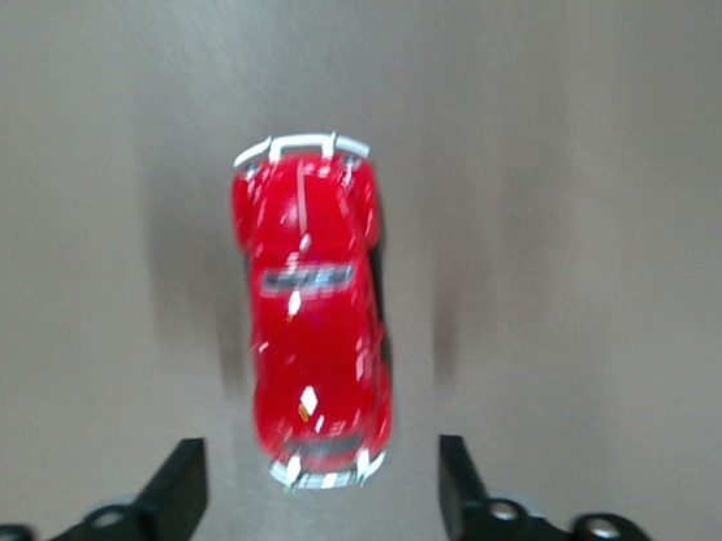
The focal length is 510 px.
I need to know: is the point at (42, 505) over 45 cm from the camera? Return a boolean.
false
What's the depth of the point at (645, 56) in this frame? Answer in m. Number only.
0.171
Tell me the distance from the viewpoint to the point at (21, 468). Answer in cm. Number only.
17.9
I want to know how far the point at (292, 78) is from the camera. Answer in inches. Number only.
6.6
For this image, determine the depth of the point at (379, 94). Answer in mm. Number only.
169
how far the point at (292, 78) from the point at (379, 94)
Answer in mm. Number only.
30
